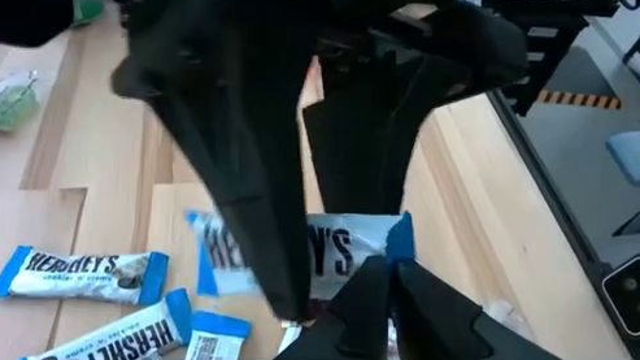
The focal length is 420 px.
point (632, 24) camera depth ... 86.3 inches
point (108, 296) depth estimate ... 10.0 inches
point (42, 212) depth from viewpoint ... 11.6 inches
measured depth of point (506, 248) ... 12.3 inches
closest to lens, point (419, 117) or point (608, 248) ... Point (419, 117)
